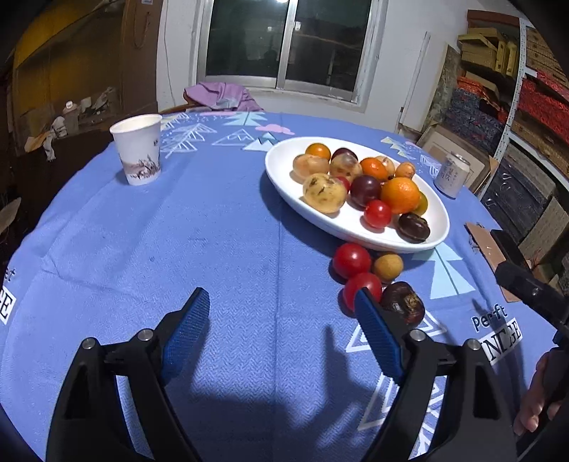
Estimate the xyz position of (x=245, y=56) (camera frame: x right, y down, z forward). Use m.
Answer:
(-0.233, -1.172, 1.075)

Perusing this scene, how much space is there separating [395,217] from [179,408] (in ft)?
0.925

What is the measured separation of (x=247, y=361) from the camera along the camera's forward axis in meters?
0.123

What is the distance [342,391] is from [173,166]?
1.106 ft

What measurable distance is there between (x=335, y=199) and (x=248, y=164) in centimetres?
16.7

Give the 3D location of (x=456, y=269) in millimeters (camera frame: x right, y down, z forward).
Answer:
(221, 44, 209)

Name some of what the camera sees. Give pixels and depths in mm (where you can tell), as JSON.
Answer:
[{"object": "small tan fruit", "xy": [388, 267], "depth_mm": 171}, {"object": "paper cup", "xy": [138, 154], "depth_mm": 216}, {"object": "window", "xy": [285, 43]}]

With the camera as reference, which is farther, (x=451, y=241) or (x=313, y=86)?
(x=313, y=86)

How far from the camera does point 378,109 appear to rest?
1238mm

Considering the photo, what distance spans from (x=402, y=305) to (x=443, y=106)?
1.816 metres

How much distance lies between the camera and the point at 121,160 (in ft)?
0.715

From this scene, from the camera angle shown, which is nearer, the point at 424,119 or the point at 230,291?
the point at 230,291

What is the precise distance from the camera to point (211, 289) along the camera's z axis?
0.158 metres

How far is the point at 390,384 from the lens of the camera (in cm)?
11.6

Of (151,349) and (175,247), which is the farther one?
(175,247)

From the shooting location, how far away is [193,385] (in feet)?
0.338

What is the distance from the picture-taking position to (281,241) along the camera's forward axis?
0.675ft

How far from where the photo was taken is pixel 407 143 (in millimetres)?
572
